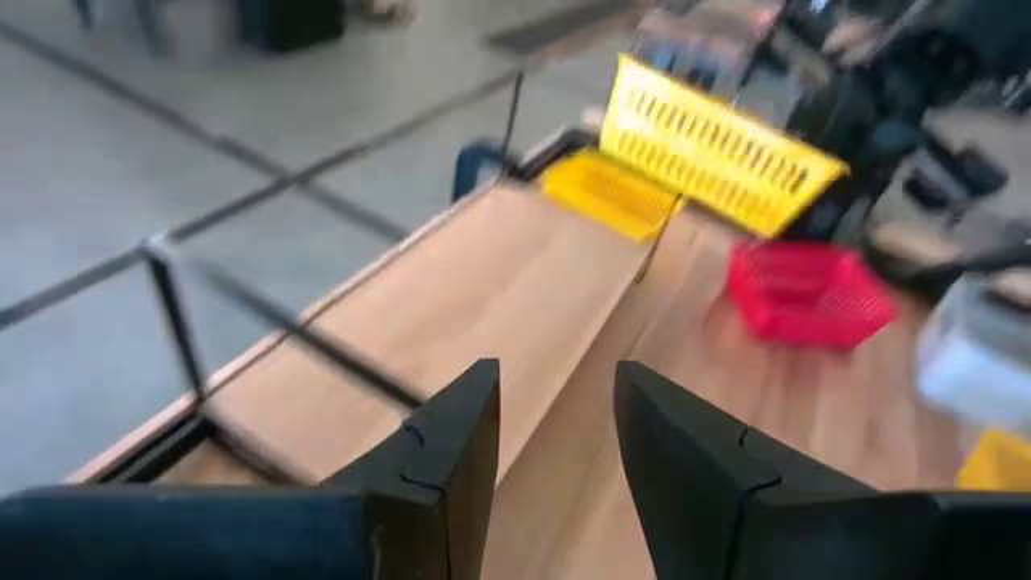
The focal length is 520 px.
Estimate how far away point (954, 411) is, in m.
0.52
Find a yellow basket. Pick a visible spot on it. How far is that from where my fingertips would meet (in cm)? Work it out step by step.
Where the fingertips would meet: pixel (567, 385), depth ≈ 11.0 cm
Yellow basket: pixel (720, 158), depth ≈ 53.3 cm
Ahead = object depth − fingertip depth = 53.3 − 11.0 = 42.3 cm
Right of the fingertips ≈ 19.6 cm
Down from the fingertips ≈ -15.8 cm
Total distance = √(ahead² + right² + down²) = √(42.3² + 19.6² + (-15.8)²) = 49.2 cm
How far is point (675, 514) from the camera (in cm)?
7.7
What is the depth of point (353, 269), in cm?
171.7
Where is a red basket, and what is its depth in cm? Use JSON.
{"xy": [811, 297], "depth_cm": 59.1}
